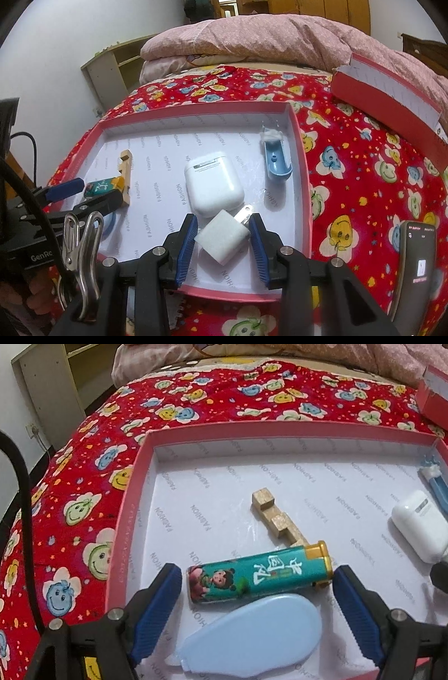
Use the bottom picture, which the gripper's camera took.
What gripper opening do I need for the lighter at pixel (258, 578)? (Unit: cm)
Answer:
Looks like 2.2cm.
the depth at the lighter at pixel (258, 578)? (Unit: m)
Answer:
It's roughly 0.116m from the lens.
